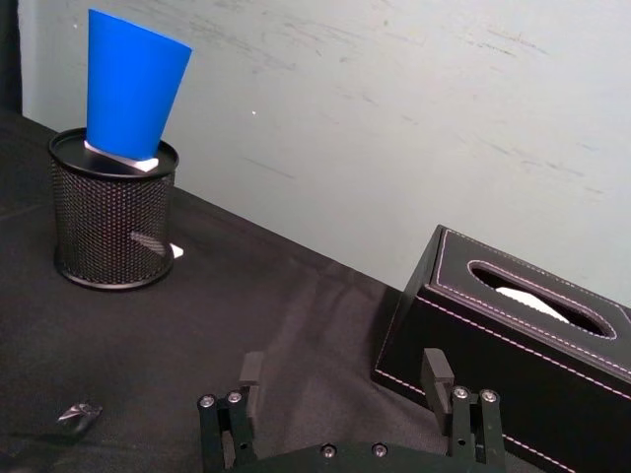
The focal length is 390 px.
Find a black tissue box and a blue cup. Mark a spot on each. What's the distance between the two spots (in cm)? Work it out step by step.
Black tissue box: pixel (512, 335), depth ≈ 24.3 cm
Blue cup: pixel (130, 84), depth ≈ 23.7 cm
Offset in the image plane ≈ 28.4 cm
Depth offset = 24.3 - 23.7 = 0.6 cm
Distance = sqrt(offset in the image plane^2 + depth offset^2) = sqrt(28.4^2 + 0.6^2) = 28.4 cm
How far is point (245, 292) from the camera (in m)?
0.339
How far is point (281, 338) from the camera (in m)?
0.304
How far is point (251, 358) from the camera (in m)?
0.156
